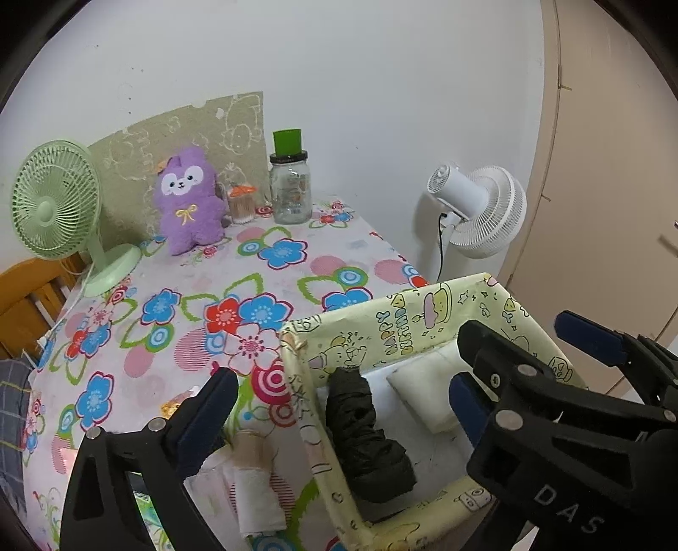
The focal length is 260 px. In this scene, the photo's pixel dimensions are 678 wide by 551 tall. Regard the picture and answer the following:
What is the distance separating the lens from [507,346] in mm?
82

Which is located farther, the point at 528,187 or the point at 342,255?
the point at 528,187

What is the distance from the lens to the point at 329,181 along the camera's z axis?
2.041 feet

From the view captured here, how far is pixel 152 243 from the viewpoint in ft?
1.58

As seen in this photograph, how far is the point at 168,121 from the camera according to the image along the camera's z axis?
0.37 metres

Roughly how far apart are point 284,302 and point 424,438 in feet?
0.76

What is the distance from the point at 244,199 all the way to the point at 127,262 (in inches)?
11.20

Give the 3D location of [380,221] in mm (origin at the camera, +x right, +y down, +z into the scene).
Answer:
(116, -226, 762)

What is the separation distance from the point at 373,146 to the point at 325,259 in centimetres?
39.9

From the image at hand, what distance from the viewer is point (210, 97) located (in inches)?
14.88

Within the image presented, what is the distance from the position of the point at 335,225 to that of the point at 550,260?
96.7 cm

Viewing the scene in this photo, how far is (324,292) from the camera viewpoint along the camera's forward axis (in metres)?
0.35

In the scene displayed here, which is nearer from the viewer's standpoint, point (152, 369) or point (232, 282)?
point (152, 369)

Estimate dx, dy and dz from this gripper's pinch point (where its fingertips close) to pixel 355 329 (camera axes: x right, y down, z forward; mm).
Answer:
(10, -10, 64)

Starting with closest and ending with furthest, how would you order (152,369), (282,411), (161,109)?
1. (282,411)
2. (152,369)
3. (161,109)

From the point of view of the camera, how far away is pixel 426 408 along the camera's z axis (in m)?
0.19

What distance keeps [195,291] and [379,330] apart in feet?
0.96

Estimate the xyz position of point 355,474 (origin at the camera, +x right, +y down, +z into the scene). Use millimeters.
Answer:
(9, 115, 140)

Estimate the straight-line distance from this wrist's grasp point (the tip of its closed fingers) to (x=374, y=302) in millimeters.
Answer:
72

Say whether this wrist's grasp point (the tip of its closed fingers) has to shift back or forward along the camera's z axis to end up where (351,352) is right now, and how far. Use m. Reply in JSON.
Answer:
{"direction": "forward", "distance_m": 0.078}

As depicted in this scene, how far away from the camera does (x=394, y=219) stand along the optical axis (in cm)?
77.6

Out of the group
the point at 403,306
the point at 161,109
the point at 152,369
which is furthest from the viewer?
the point at 161,109

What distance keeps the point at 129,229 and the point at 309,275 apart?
49.7 cm

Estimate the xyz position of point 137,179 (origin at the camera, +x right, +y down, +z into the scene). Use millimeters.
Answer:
(-464, -263, 410)

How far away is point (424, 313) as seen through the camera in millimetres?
212

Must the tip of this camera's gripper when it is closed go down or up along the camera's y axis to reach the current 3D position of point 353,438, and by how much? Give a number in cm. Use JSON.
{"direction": "down", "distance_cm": 6.2}

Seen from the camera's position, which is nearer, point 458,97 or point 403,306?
point 403,306
